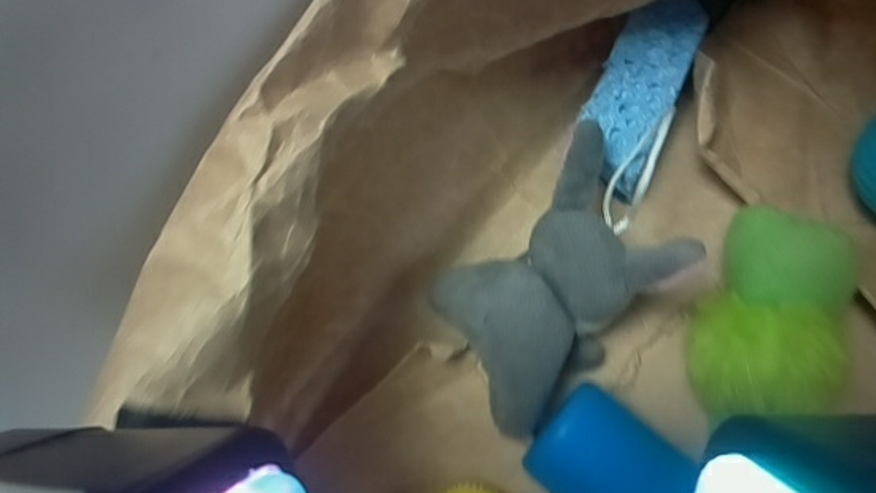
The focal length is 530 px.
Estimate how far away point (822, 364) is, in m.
0.136
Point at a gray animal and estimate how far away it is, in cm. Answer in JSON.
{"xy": [531, 312], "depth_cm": 15.2}
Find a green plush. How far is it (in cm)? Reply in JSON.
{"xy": [782, 260], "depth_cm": 14.5}
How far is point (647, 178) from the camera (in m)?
0.177
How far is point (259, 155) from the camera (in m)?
0.108
